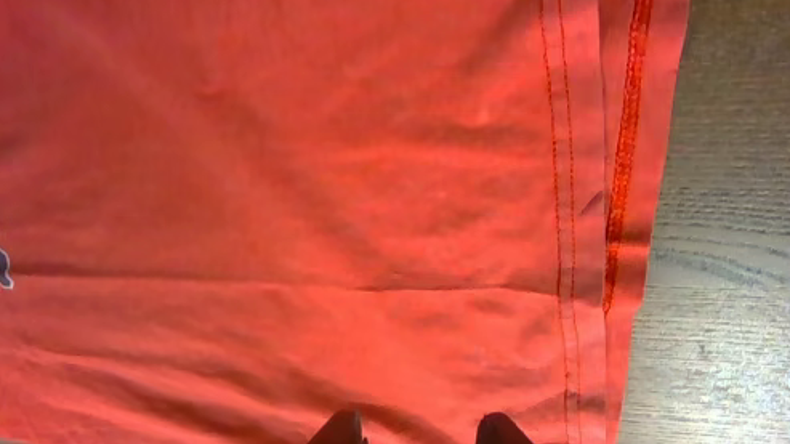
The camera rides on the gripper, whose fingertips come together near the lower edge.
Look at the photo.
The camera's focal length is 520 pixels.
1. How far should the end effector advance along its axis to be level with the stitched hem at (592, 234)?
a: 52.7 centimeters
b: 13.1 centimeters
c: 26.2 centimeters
b
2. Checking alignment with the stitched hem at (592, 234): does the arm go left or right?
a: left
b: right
b
